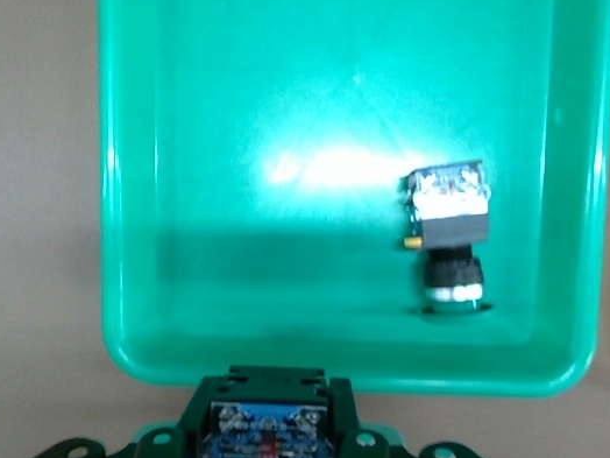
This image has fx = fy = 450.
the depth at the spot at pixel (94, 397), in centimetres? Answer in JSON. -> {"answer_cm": 26.1}
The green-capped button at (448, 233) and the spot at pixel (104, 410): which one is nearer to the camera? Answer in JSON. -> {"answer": "green-capped button at (448, 233)"}
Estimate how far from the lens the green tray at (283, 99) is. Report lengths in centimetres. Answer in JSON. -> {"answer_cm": 24.4}
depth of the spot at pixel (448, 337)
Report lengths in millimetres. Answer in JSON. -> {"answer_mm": 247}
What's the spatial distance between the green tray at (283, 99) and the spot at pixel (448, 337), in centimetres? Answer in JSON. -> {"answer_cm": 15.8}
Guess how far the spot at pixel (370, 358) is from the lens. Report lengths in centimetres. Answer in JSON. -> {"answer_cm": 23.8}
